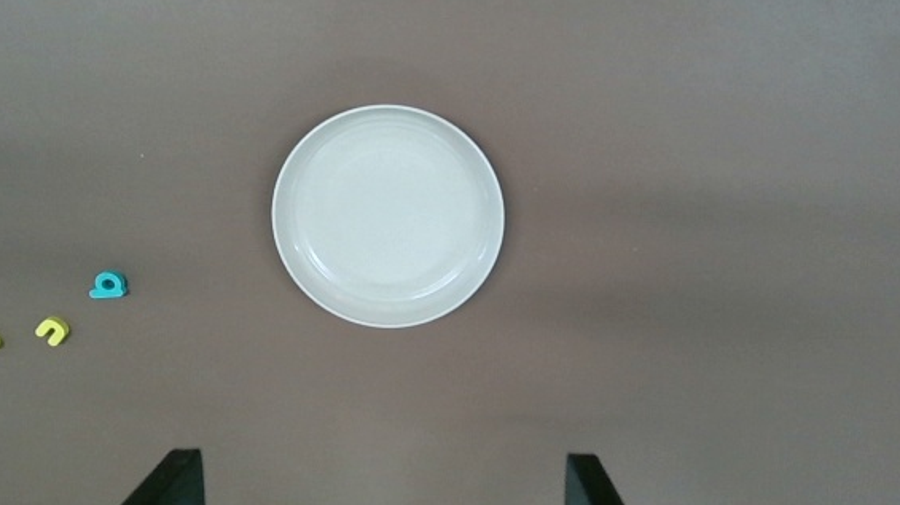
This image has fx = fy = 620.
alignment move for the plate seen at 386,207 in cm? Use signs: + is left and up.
(+2.5, +4.6)

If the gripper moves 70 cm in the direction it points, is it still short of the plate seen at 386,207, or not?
no

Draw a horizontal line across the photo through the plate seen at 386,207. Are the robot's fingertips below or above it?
below

